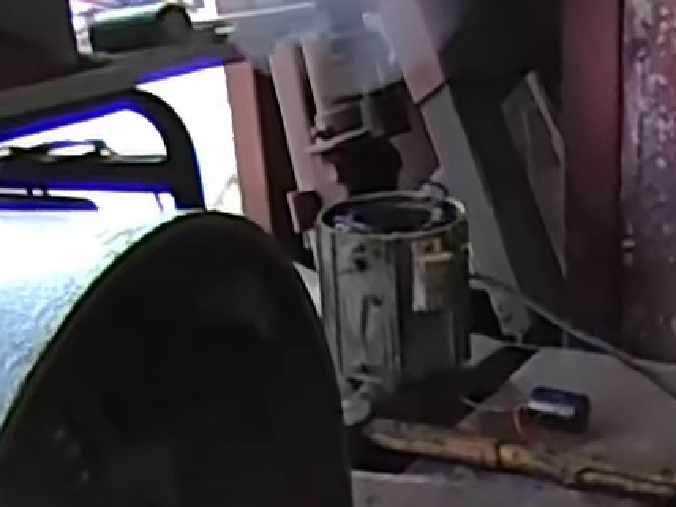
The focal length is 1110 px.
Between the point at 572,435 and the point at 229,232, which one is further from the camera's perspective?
the point at 572,435

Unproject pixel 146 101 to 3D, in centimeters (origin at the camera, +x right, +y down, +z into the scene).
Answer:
(-17.5, -13.9, 103.1)

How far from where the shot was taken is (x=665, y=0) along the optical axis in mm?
996

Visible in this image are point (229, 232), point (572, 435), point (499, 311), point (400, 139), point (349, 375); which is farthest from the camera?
point (400, 139)

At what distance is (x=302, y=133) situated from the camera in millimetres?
1259

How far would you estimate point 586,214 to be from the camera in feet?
4.00

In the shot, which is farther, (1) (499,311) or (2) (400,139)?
(2) (400,139)

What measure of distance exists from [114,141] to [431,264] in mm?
435

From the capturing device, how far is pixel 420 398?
3.099 ft

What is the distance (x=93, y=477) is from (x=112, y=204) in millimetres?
708

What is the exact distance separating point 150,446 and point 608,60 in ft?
2.84

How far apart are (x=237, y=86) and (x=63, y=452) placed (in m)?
0.69

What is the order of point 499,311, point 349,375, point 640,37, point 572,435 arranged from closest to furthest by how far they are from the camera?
point 572,435 < point 349,375 < point 640,37 < point 499,311

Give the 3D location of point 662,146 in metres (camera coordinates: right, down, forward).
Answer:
(0.299, -0.099, 1.011)

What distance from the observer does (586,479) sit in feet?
2.46

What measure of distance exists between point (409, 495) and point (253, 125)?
56.4cm

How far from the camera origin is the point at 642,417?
2.833 feet

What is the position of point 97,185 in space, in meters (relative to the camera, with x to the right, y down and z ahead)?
(-0.244, -0.069, 1.147)

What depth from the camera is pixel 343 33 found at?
117.5 cm

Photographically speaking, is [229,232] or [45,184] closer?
[229,232]

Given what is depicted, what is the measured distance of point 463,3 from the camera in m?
1.14

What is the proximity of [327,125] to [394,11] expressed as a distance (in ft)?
0.74

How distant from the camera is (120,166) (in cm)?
112.3
